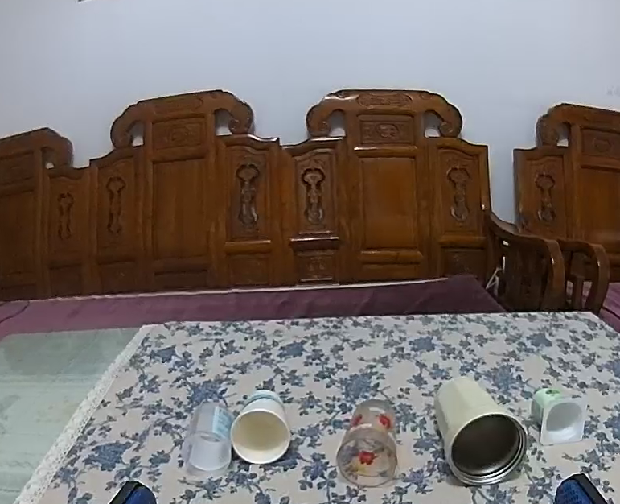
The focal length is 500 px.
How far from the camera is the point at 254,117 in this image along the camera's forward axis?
1.686 m

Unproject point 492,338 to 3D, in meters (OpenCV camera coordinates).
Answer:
(0.341, 0.155, 0.869)

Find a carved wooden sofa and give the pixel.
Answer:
(229,214)

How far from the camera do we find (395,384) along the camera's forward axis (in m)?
0.719

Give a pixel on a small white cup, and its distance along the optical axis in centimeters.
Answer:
(559, 419), 53.6 centimeters

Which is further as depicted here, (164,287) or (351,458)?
(164,287)

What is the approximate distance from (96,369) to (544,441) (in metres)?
0.742

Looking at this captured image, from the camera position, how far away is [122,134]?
5.527 ft

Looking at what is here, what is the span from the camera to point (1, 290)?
5.607ft

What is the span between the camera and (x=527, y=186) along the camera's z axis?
1622 mm

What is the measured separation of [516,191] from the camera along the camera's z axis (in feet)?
5.400

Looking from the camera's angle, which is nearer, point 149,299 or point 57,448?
point 57,448

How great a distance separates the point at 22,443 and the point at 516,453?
2.188ft

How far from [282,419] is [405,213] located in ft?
3.904

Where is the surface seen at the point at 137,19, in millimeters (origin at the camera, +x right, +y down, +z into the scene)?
(-645, -885, 1630)

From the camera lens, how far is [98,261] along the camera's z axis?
5.554 ft

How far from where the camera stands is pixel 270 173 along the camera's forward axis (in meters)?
1.664

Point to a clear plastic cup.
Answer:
[207,435]

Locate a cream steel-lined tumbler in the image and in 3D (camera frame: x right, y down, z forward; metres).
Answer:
[478, 434], at (0.191, 0.203, 0.508)

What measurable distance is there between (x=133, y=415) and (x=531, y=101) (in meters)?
1.627

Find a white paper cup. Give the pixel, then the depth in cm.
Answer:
(261,430), 54.4 cm

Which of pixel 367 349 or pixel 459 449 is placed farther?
pixel 367 349
